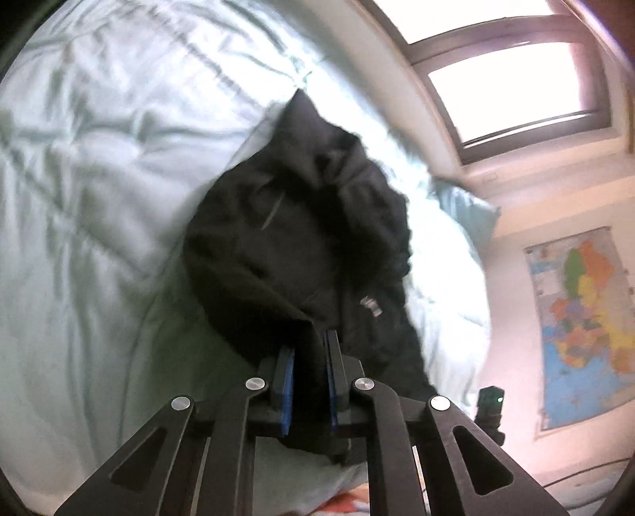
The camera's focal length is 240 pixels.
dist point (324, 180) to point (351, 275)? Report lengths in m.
roughly 0.152 meters
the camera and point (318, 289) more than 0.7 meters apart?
no
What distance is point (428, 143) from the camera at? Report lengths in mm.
roughly 934 millimeters
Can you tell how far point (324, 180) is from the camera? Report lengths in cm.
roughly 33.1 centimeters
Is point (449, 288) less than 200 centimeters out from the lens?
yes
